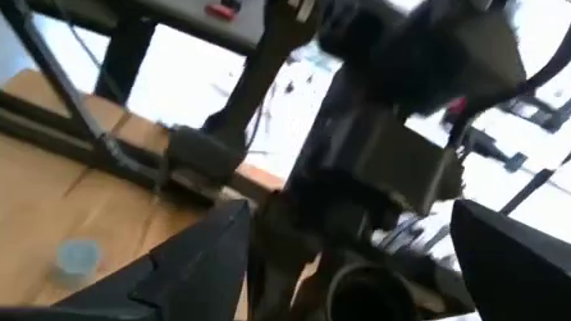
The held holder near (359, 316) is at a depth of 215 millimetres.
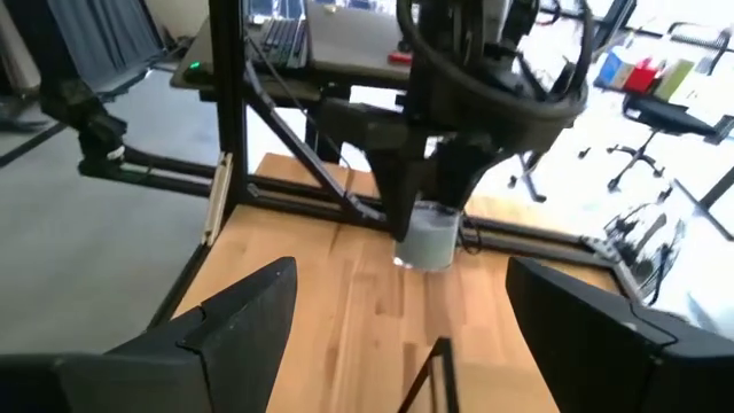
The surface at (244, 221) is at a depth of 651 millimetres.
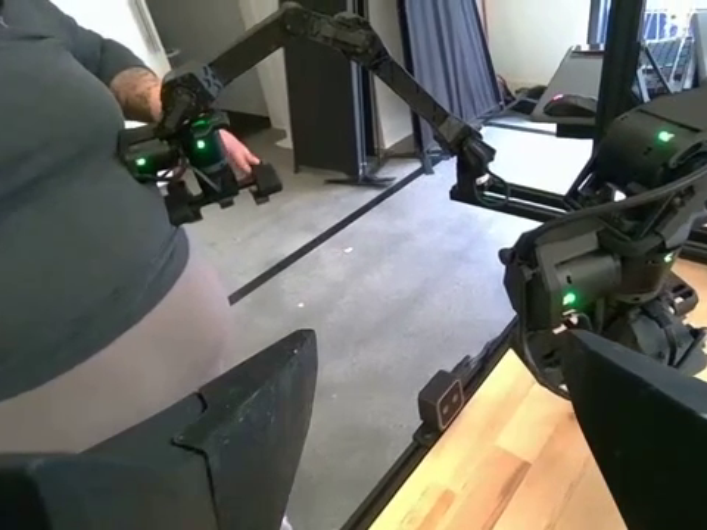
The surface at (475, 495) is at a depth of 447 millimetres.
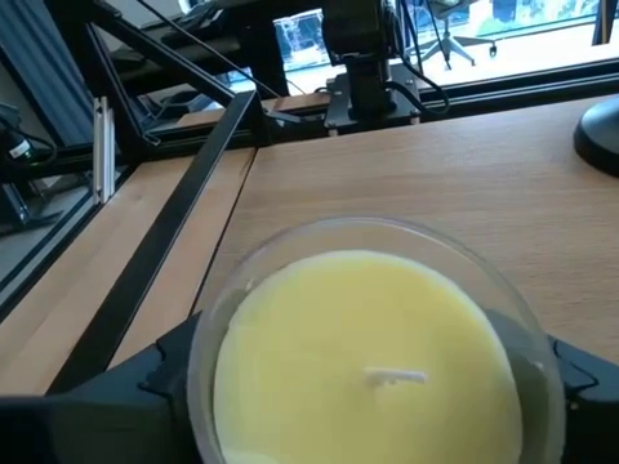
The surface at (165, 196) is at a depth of 542 millimetres.
